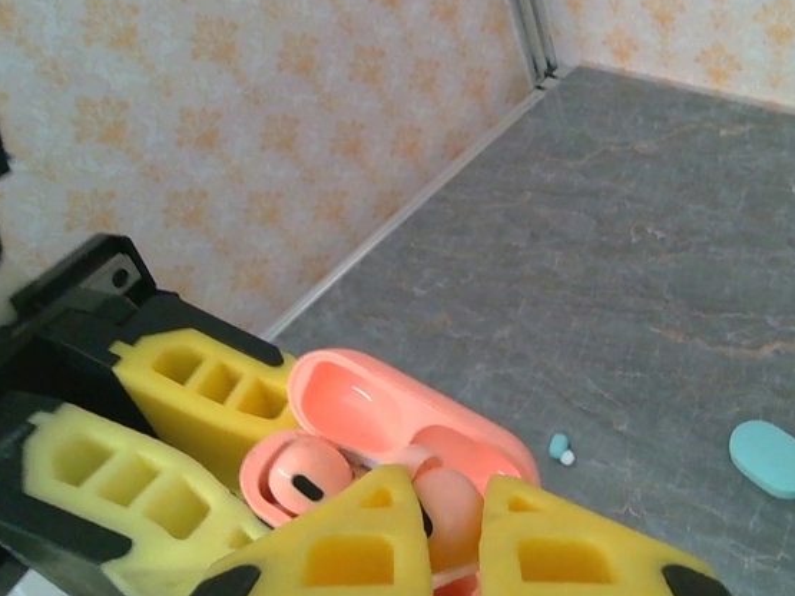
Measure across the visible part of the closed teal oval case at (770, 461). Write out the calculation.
Physical span ≈ 4.5 cm
Edges: (755, 483), (790, 434)
Span in the image = sqrt((790 - 755)^2 + (483 - 434)^2) = 60 px
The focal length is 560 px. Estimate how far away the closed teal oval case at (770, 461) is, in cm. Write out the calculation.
Depth = focal length * physical span / span in the image = 560 * 4.5 / 60 = 42.0 cm
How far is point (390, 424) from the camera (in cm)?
12.0
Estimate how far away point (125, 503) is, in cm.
11.5
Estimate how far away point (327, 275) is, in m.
0.815
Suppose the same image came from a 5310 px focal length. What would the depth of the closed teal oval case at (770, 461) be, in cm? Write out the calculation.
Depth = focal length * physical span / span in the image = 5310 * 4.5 / 60 = 398.2 cm
